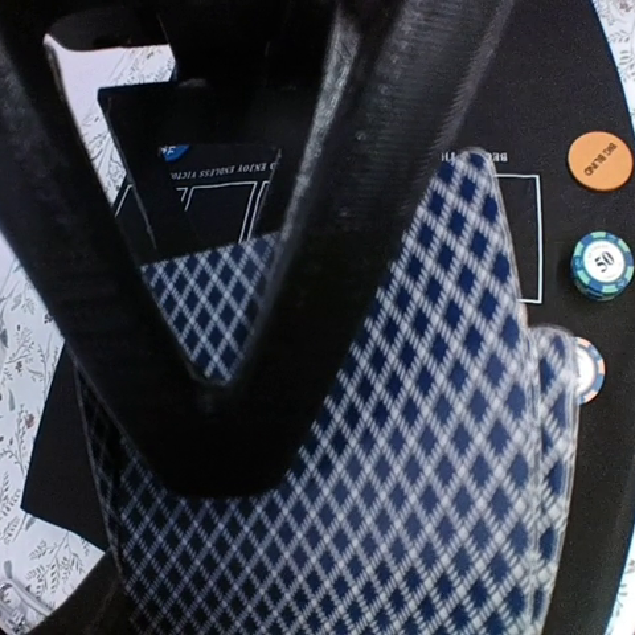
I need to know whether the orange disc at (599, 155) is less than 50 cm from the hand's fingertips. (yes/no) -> yes
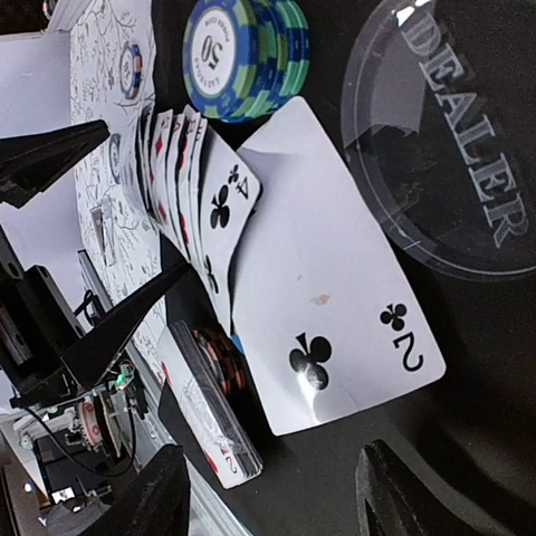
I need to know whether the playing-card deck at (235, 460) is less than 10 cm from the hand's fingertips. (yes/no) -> yes
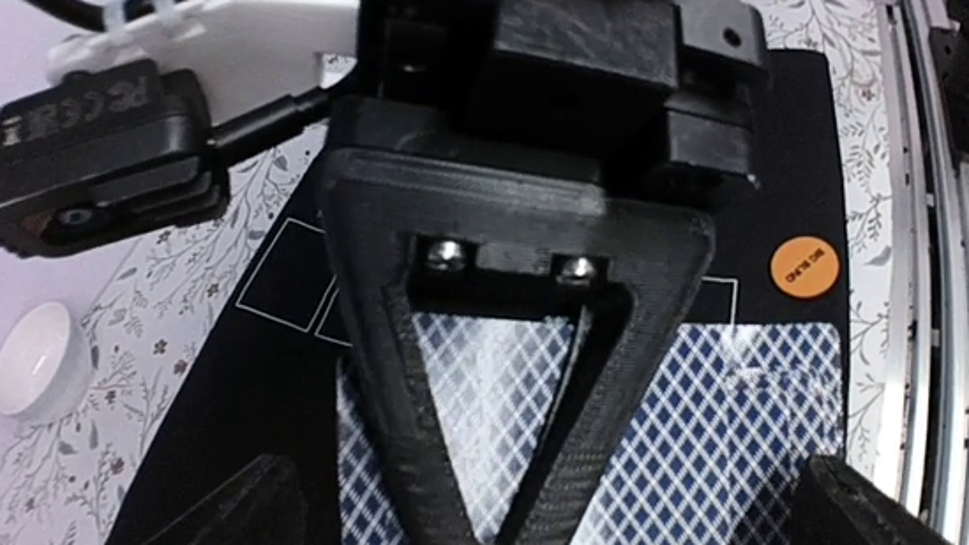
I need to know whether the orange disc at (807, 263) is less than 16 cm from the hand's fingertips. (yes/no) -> no
